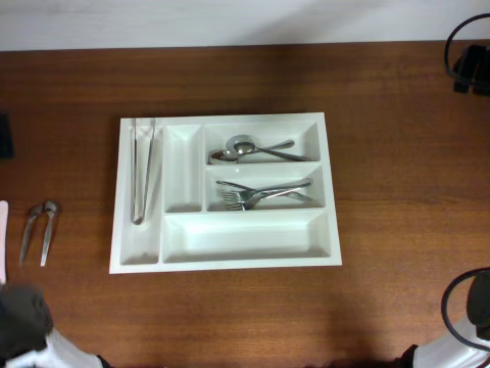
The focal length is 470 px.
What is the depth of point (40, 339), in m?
0.48
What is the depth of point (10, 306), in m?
0.43
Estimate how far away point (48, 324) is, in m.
0.50
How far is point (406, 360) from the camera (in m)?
0.72
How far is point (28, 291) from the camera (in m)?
0.48
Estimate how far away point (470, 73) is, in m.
0.67
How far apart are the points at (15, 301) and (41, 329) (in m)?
0.05
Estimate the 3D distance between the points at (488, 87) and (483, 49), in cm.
5.5
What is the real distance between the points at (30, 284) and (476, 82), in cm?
63.6
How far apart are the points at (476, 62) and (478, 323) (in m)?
0.37
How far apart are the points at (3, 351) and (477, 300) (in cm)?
50.4
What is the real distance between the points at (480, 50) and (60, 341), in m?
0.69
